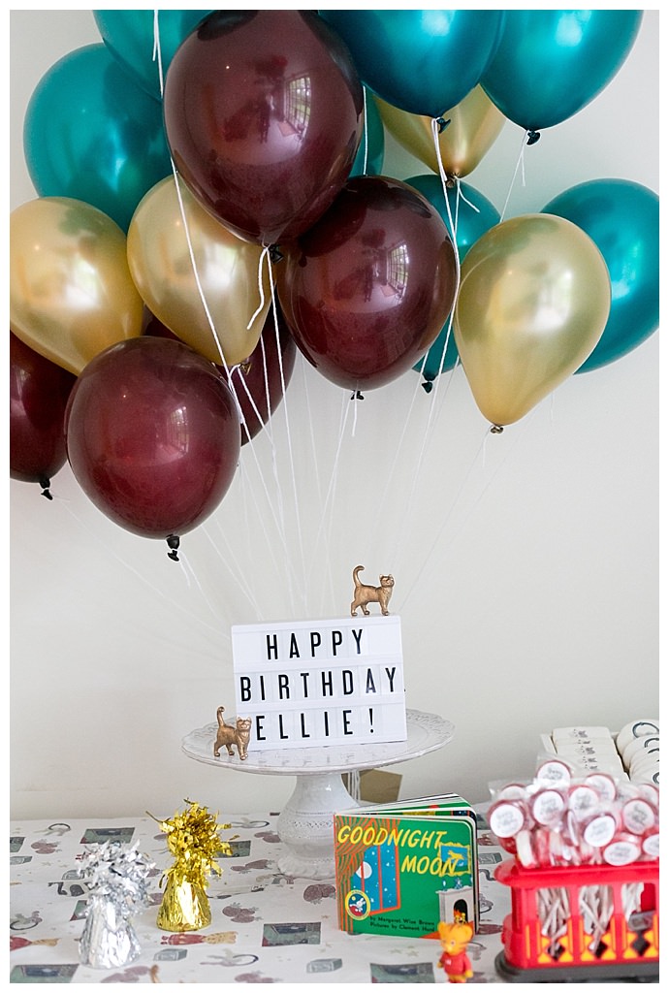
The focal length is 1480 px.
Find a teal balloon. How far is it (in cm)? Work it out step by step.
Location: (465, 237)
Edge pixels: (428, 391), (460, 182)
Size in pixels = sqrt((460 - 428)^2 + (391 - 182)^2) = 211 px
Real size ≈ 28.6 cm
Depth = focal length * real size / size in pixels = 1480 * 28.6 / 211 = 200.6 cm
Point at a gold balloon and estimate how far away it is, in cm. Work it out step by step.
Location: (527, 311)
Edge pixels: (493, 424), (558, 217)
Size in pixels = sqrt((558 - 493)^2 + (424 - 217)^2) = 217 px
Real size ≈ 26.5 cm
Depth = focal length * real size / size in pixels = 1480 * 26.5 / 217 = 180.7 cm
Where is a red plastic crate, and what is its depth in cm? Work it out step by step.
Location: (577, 924)
Edge pixels: (503, 926), (658, 918)
Size in pixels = sqrt((658 - 503)^2 + (926 - 918)^2) = 155 px
Real size ≈ 17.4 cm
Depth = focal length * real size / size in pixels = 1480 * 17.4 / 155 = 166.1 cm
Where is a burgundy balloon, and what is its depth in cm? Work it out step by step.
Location: (264, 119)
Edge pixels: (256, 12), (272, 244)
Size in pixels = sqrt((272 - 256)^2 + (244 - 12)^2) = 233 px
Real size ≈ 26.1 cm
Depth = focal length * real size / size in pixels = 1480 * 26.1 / 233 = 165.8 cm
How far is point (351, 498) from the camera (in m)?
2.223
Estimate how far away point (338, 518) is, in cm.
222.4
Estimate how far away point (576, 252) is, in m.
1.801
